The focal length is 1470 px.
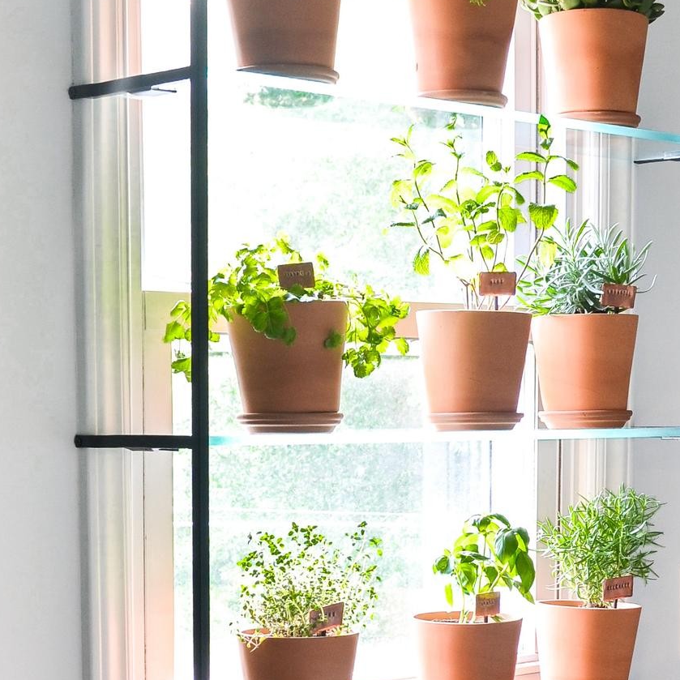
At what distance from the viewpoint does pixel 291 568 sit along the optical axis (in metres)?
1.67

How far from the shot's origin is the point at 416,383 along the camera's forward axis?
80.9 inches

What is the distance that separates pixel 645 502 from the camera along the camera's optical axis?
77.7 inches

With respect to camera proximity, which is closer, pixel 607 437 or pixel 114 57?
pixel 114 57

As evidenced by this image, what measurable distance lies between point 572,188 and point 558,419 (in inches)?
12.2

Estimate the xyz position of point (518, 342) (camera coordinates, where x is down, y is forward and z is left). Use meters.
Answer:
(0.00, 1.79, -0.22)

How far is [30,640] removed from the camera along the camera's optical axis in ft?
5.13

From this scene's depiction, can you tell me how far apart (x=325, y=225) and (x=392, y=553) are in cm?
46

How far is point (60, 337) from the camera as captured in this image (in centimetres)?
158

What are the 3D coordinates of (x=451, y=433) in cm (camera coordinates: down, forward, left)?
(11, 176, -13)

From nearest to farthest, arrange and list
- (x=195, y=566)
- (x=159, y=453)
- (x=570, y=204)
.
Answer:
(x=195, y=566)
(x=159, y=453)
(x=570, y=204)

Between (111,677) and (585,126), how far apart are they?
2.98ft

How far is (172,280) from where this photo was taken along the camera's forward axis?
1782mm

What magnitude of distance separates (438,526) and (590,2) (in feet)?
2.45

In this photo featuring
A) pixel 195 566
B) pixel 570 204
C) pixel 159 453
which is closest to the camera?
pixel 195 566

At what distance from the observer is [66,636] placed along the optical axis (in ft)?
5.22

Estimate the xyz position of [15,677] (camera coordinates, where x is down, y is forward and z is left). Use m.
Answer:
(0.35, 1.55, 0.34)

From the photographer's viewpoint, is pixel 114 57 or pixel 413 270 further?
pixel 413 270

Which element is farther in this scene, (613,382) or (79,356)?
(613,382)

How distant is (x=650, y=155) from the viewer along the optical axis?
2101 millimetres

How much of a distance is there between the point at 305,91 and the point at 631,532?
74 centimetres

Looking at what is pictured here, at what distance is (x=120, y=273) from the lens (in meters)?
1.60

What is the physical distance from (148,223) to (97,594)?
0.45m
